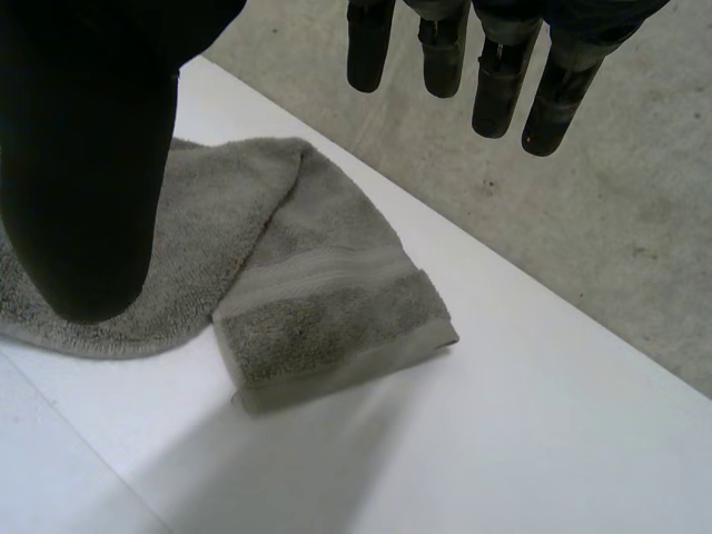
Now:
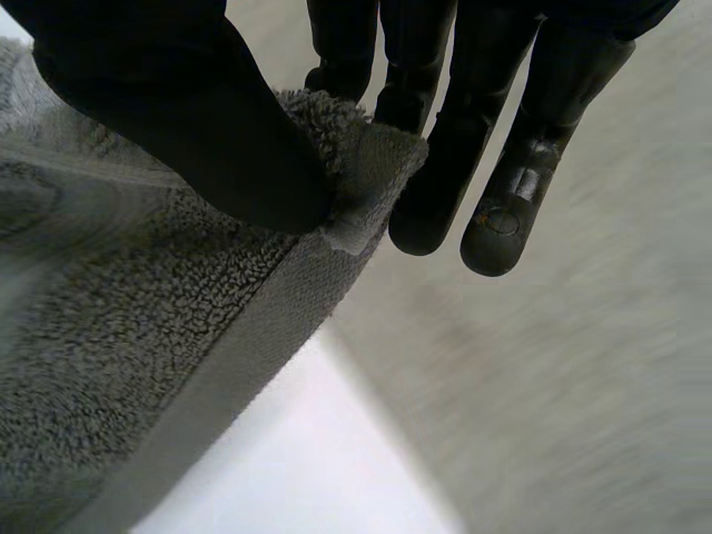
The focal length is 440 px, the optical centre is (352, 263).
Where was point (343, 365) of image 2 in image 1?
[545, 276]
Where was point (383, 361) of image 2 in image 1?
[587, 257]
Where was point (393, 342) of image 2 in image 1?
[593, 234]
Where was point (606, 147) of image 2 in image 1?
out of view
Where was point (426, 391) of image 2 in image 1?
[647, 270]
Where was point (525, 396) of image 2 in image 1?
out of view
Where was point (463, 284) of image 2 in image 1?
[655, 145]
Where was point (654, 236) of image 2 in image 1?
out of view
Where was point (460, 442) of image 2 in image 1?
[705, 311]
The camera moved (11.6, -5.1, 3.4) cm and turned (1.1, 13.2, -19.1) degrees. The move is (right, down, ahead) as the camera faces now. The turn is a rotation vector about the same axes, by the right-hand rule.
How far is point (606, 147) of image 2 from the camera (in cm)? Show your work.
Match in image 1: out of view, so can't triangulate
Depth ≈ 47.1 cm
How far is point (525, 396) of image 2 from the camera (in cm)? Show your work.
Match in image 1: out of view, so can't triangulate
Depth ≈ 54.0 cm
